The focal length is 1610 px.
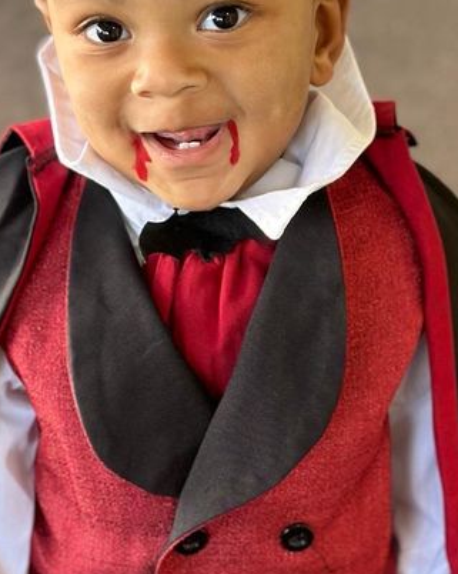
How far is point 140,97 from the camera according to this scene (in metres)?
0.79

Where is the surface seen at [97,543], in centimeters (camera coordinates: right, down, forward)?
(-8, 15, 92)

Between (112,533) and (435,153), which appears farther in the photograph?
(435,153)

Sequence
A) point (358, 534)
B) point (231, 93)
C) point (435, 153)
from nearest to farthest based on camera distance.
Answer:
point (231, 93) → point (358, 534) → point (435, 153)

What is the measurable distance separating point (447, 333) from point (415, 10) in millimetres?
1895

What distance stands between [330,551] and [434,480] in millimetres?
93

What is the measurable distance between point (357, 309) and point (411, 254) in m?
0.05

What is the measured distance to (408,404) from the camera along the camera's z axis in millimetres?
961

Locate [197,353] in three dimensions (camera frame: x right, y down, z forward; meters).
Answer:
(-0.02, 0.04, 0.89)

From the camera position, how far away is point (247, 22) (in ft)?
2.58

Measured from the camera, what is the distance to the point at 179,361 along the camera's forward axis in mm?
864

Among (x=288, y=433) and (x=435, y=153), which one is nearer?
(x=288, y=433)

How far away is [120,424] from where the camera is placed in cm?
86

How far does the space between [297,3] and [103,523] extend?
12.3 inches

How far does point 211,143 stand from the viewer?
81 centimetres

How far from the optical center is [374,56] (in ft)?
8.47

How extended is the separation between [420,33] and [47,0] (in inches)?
74.7

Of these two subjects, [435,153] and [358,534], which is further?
[435,153]

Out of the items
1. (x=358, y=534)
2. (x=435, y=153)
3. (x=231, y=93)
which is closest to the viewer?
(x=231, y=93)

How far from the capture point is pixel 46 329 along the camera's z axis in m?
0.88

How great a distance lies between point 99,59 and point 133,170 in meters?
0.07

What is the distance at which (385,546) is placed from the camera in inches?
38.7

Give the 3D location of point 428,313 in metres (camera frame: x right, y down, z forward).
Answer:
(0.11, 0.01, 0.90)
